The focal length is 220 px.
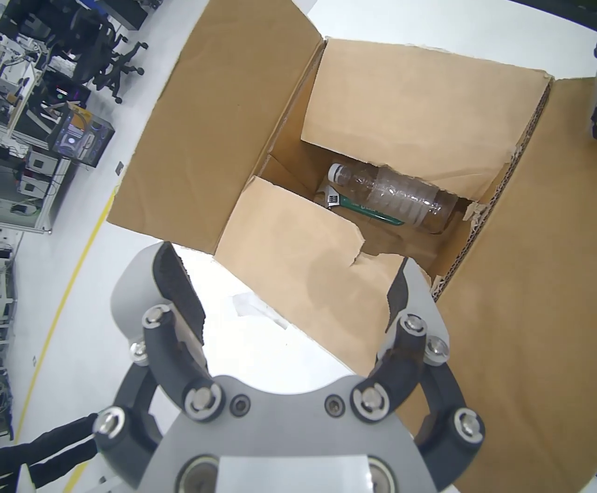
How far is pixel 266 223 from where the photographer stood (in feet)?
0.873

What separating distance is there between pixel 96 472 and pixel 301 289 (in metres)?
2.838

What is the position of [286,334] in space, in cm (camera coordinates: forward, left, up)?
(41.2, 0.9, -15.9)

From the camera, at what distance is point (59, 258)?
2426 mm

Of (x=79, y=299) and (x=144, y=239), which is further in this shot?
(x=79, y=299)

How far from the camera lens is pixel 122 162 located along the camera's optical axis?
6.605ft

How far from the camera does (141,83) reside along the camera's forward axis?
2103 millimetres

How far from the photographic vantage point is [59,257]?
2.432 metres

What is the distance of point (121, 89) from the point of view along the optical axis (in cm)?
228.8

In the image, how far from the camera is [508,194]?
0.527 feet

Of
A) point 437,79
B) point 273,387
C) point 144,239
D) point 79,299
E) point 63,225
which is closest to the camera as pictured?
point 437,79

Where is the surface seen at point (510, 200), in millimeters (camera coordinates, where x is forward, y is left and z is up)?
(160, -167, 37)

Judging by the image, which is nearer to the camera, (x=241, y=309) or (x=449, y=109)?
(x=449, y=109)

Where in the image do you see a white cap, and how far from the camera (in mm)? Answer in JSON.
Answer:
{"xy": [334, 172], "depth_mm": 334}

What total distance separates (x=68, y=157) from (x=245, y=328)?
2.929 metres

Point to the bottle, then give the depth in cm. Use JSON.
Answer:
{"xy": [401, 196], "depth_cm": 27.9}

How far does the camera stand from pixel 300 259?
0.781 ft

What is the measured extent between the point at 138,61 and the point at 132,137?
1008mm

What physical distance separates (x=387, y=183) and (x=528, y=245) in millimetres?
166
